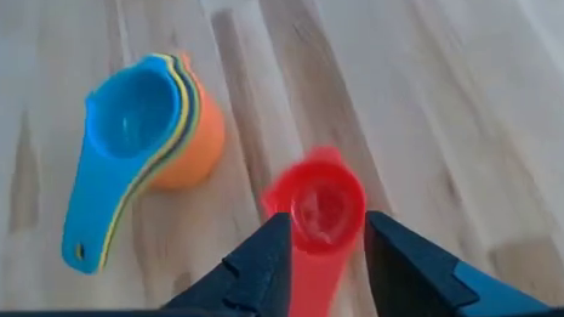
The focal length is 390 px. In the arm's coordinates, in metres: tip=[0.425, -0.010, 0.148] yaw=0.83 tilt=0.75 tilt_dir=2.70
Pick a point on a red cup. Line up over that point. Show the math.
Red cup: at (318, 193)
Where the gripper would land: (378, 271)
Error right in the image ≈ -0.035 m
Error up in the image ≈ 0.048 m
Image right, in the arm's axes = (cos(yaw), sin(yaw)) = (cos(0.83), sin(0.83)) = (0.675, 0.738)
Image up, in the arm's axes = (-sin(yaw), cos(yaw)) = (-0.738, 0.675)
Move = error right · image right + error up · image up = -0.035 · (0.675, 0.738) + 0.048 · (-0.738, 0.675) = (-0.059, 0.007) m
Goal = tip + move = (0.425, -0.010) + (-0.059, 0.007) = (0.366, -0.003) m
Distance to move = √((-0.059)² + 0.007²) = 0.059 m
Already lined up (within 0.02 m)? 0.059 ≥ 0.02, so no
